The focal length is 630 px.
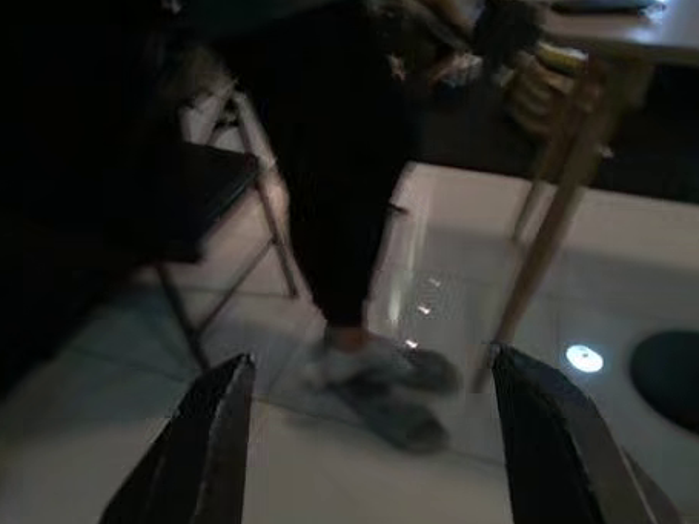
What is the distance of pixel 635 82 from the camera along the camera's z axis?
0.927 m

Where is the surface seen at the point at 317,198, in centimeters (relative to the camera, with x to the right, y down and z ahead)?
(-4.7, -9.5, 97.4)

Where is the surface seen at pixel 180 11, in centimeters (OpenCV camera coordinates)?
(-22.8, -33.8, 87.0)

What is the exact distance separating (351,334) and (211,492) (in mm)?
1044

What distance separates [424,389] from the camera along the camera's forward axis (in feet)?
3.877

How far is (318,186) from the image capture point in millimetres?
962

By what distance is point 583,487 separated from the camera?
7.5cm

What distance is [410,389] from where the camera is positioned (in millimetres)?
1175

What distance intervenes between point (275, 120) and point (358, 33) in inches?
6.69

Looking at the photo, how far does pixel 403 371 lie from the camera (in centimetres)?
119.7

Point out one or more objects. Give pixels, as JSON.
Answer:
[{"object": "dark chair", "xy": [195, 203]}]

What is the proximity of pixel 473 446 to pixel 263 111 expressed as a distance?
653mm

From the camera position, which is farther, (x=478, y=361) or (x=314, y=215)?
(x=478, y=361)

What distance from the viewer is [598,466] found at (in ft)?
0.249

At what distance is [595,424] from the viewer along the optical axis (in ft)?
0.269

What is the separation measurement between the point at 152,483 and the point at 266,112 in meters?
0.877

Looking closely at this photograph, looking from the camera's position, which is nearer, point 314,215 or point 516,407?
point 516,407

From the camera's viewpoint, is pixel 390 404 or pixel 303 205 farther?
pixel 390 404
